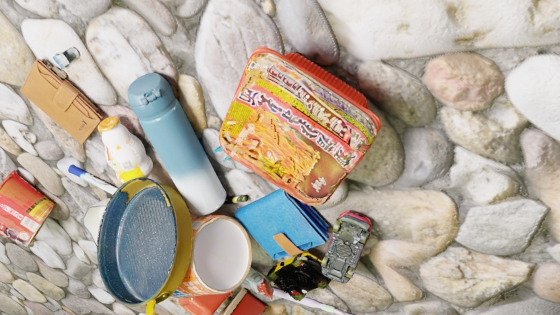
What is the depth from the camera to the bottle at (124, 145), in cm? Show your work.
Edges: (106, 117), (138, 177)
Real span parallel to the image plane ≈ 10.8 cm
Span in the image = √((138 − 106)² + (177 − 117)²) = 68 px
Focal length ≈ 620 px
Depth = focal length × real span ÷ span in the image = 620 × 10.8 ÷ 68 = 98.5 cm
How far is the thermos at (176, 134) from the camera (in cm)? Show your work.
Edges: (140, 76), (211, 213)
Real span parallel to the image plane ≈ 22.3 cm
Span in the image = √((211 − 140)² + (213 − 76)²) = 154 px
Depth = focal length × real span ÷ span in the image = 620 × 22.3 ÷ 154 = 89.8 cm
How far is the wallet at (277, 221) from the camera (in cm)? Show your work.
Edges: (235, 212), (328, 238)
Real span parallel to the image plane ≈ 14.7 cm
Span in the image = √((328 − 235)² + (238 − 212)²) = 97 px
Depth = focal length × real span ÷ span in the image = 620 × 14.7 ÷ 97 = 94.0 cm
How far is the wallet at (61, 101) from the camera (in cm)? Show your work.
Edges: (29, 72), (95, 129)
Real span parallel to the image plane ≈ 14.0 cm
Span in the image = √((95 − 29)² + (129 − 72)²) = 87 px
Depth = focal length × real span ÷ span in the image = 620 × 14.0 ÷ 87 = 99.8 cm
